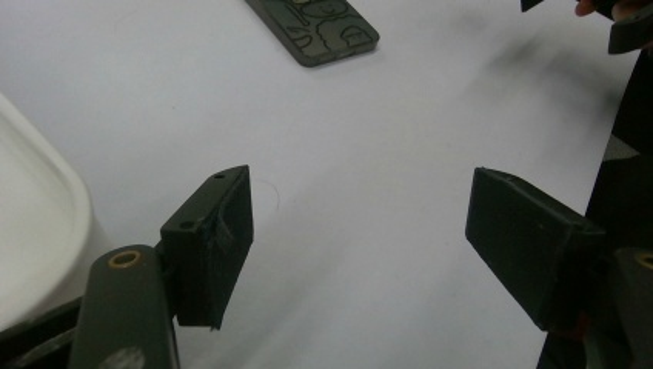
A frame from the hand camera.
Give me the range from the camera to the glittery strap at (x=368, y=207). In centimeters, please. I can't spot any glittery strap.
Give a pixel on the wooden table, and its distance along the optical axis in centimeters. I don't see any wooden table in this image.
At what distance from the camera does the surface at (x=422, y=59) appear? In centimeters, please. 29.2 cm
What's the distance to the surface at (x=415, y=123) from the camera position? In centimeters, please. 24.7 cm
